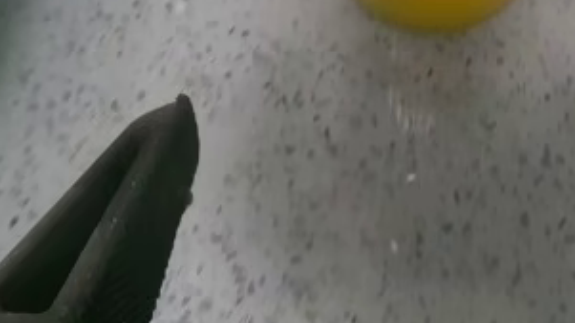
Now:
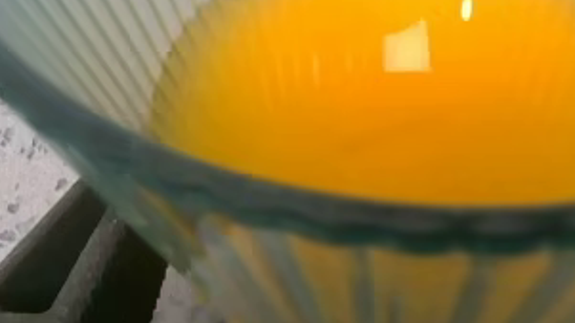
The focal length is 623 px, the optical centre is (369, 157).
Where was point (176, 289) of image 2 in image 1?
out of view
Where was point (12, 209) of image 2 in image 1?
out of view
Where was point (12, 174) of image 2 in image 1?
out of view
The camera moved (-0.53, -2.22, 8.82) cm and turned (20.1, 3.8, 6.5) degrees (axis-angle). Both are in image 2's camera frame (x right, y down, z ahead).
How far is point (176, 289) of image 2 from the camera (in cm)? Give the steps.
In image 1: out of view, so can't triangulate
Depth by eye ≈ 14.0 cm
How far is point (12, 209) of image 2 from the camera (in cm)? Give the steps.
In image 1: out of view, so can't triangulate
Depth by eye ≈ 15.2 cm
